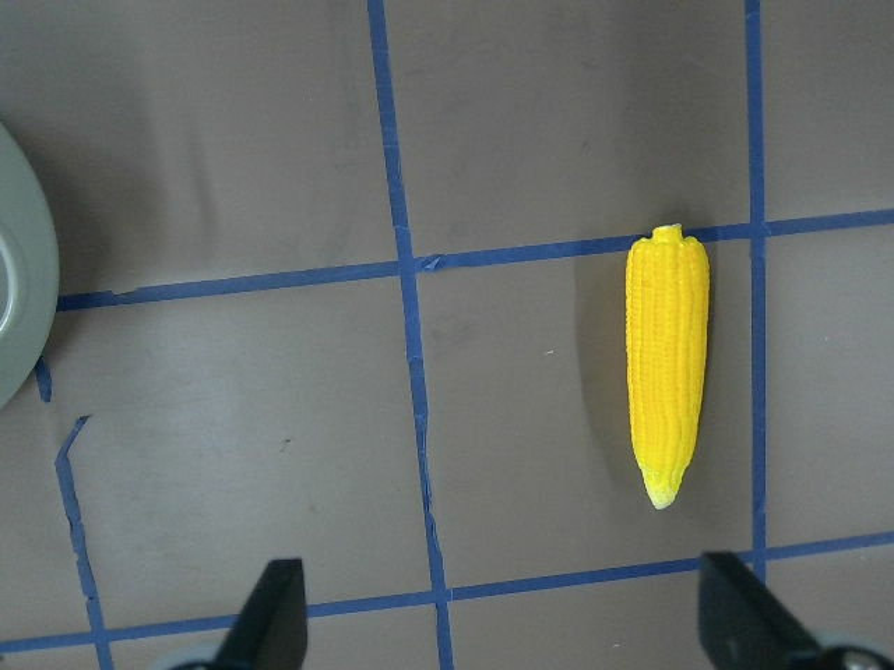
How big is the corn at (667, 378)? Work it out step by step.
Physical size ≈ 18.5 cm
Edges: (667, 226), (667, 504)
Apparent size = 504 − 226 = 278 px
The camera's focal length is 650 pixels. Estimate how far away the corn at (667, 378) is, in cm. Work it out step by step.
Depth = focal length × physical size ÷ apparent size = 650 × 18.5 ÷ 278 = 43.3 cm
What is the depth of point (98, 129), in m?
0.399
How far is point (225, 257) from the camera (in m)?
0.419
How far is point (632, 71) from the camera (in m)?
0.411
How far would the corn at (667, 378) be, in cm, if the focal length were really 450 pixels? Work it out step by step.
Depth = focal length × physical size ÷ apparent size = 450 × 18.5 ÷ 278 = 29.9 cm
